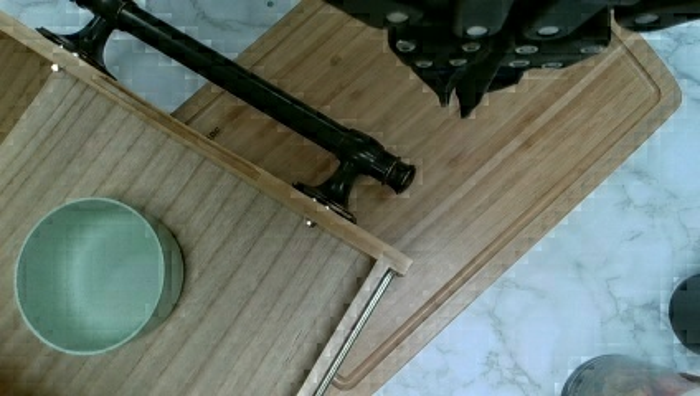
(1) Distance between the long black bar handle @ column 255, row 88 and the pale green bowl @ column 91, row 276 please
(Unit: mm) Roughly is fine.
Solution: About 202 mm, straight-line.
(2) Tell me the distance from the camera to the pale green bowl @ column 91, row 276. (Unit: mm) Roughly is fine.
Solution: Depth: 410 mm.
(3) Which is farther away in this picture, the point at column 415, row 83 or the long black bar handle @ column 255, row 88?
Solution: The point at column 415, row 83 lies farther out.
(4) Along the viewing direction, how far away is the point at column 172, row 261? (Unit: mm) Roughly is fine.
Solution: Its depth is about 380 mm.
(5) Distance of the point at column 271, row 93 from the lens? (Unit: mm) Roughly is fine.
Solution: Around 378 mm.
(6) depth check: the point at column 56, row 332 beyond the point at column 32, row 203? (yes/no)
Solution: no
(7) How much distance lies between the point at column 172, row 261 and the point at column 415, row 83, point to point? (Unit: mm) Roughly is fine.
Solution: 250 mm
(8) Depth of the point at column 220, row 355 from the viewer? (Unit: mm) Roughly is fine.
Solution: 402 mm.
